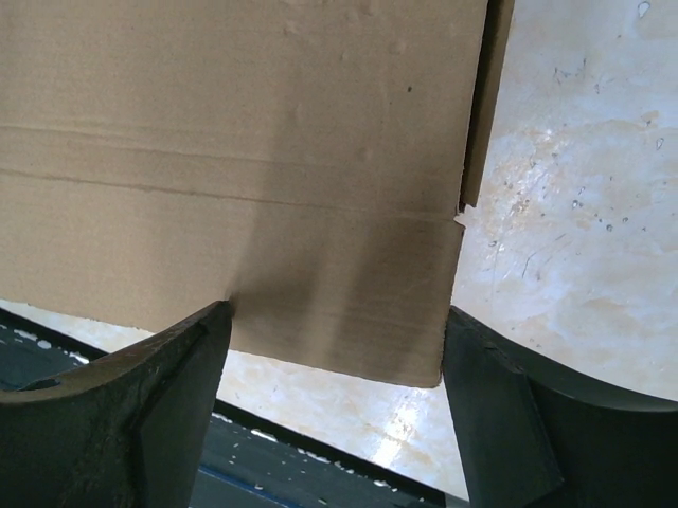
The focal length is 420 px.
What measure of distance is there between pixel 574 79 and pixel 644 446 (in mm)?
178

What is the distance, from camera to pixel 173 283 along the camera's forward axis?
5.89 inches

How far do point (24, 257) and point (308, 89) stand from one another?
0.131 metres

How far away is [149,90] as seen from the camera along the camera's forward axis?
0.133 m

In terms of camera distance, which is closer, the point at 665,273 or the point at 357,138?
the point at 357,138

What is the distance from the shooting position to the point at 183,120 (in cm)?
13.3

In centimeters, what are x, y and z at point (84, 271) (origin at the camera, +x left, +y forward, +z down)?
(9.8, 15.8, 0.5)

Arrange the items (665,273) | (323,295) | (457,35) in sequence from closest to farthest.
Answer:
(457,35)
(323,295)
(665,273)

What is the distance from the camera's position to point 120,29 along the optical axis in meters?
0.132

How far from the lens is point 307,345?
0.143 m

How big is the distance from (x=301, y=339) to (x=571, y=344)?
0.557 feet

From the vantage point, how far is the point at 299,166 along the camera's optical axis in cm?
12.8

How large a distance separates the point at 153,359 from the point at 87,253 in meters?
0.089

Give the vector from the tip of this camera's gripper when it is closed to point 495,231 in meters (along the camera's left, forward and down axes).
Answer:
(-0.085, 0.066, -0.034)

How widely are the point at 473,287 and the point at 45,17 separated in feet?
0.718

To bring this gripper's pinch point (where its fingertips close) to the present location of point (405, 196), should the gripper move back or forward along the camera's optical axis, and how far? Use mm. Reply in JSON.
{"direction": "back", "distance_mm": 26}

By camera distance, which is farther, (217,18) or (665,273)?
(665,273)

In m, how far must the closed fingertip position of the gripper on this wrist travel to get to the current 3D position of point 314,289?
0.016

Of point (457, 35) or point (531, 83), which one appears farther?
point (531, 83)

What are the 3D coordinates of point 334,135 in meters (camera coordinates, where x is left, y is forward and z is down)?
(0.001, 0.123, -0.036)

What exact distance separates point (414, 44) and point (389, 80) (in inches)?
0.45

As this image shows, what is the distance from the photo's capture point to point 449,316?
0.431ft

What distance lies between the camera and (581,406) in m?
0.061

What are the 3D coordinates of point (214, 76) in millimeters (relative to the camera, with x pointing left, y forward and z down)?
(39, 128, -56)

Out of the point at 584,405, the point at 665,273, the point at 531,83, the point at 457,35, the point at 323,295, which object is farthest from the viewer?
the point at 665,273

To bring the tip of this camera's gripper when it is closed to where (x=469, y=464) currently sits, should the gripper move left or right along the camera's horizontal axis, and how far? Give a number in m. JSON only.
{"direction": "right", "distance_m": 0.039}

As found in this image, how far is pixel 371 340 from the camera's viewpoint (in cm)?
13.8
